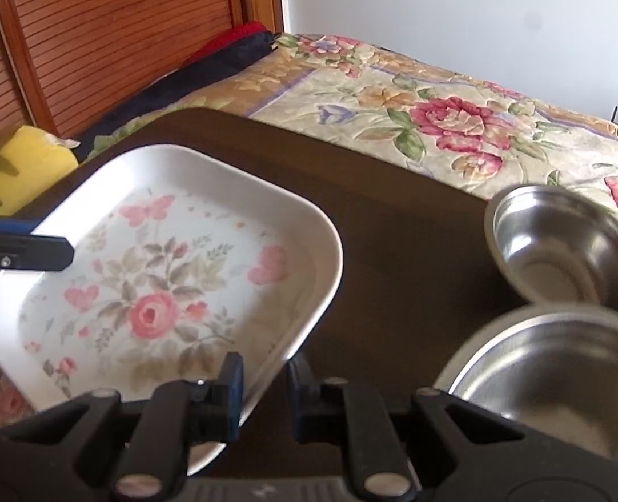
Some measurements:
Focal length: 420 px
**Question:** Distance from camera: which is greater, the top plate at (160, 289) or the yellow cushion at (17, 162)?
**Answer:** The yellow cushion

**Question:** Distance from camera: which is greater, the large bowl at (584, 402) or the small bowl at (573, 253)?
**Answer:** The small bowl

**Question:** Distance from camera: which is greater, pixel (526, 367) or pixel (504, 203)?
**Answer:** Pixel (504, 203)

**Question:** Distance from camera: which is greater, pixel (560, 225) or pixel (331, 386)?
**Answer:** Pixel (560, 225)

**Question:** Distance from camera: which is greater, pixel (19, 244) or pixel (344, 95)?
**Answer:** Pixel (344, 95)

